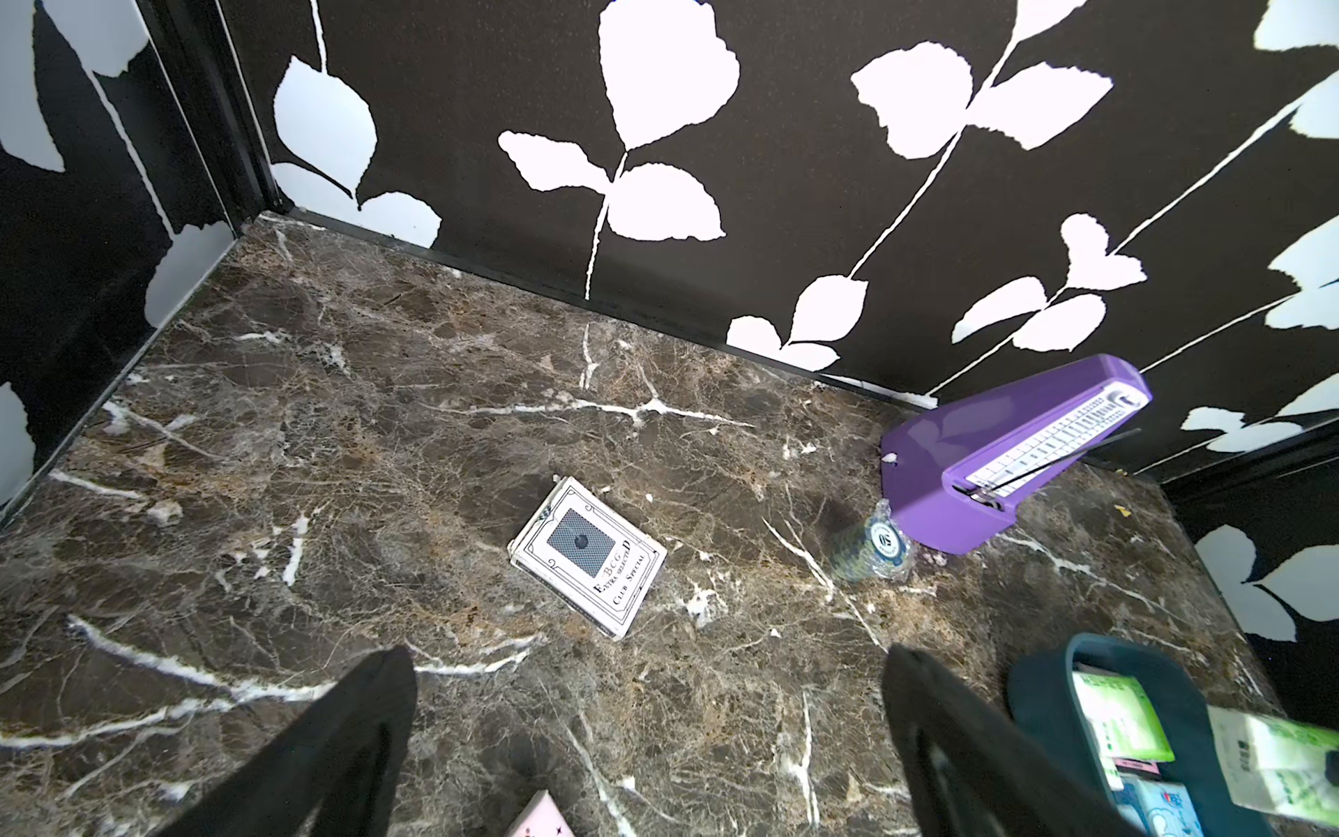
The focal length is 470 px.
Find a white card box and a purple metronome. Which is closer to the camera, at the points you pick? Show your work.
White card box: pixel (579, 547), depth ≈ 32.2 cm
Purple metronome: pixel (973, 455), depth ≈ 40.1 cm
Compare the depths: 32.2 < 40.1
Closer: white card box
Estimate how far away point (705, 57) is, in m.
0.325
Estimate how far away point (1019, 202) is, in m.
0.391
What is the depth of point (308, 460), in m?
0.311
